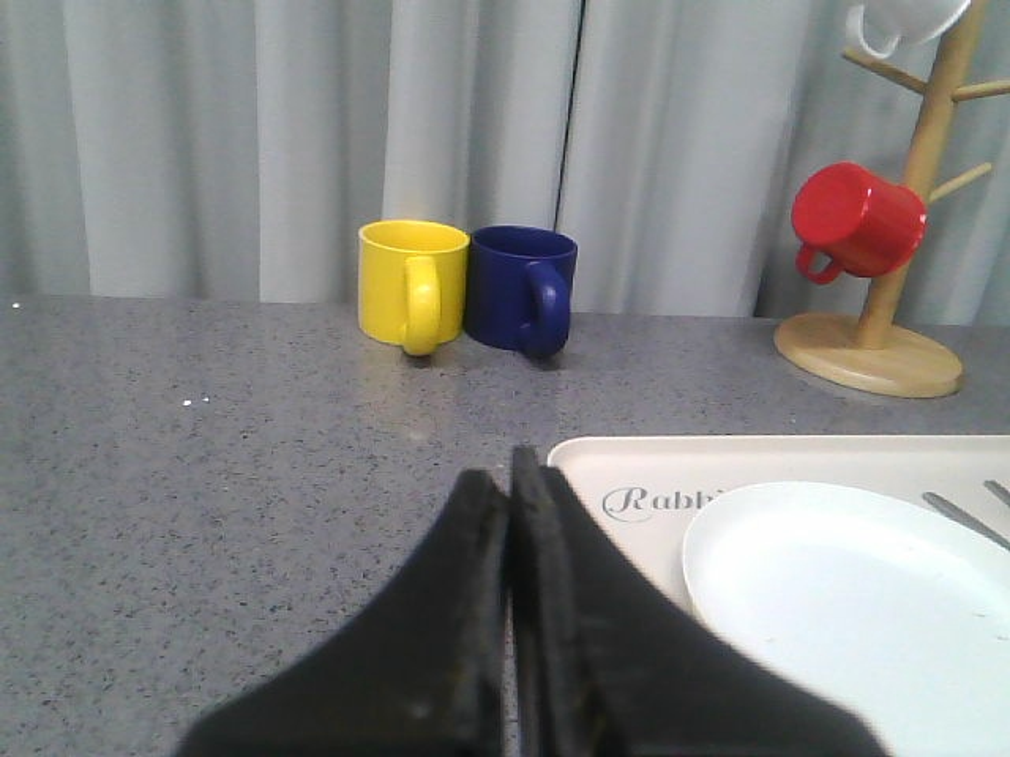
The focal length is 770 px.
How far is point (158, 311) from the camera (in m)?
0.63
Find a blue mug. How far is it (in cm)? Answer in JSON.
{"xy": [521, 267], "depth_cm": 58.9}
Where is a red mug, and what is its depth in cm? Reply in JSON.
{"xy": [854, 216], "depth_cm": 55.6}
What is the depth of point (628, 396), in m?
0.57
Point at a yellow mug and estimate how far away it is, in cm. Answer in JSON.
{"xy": [412, 267], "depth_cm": 57.3}
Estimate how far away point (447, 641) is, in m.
0.07
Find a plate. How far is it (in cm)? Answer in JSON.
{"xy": [860, 595], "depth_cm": 38.6}
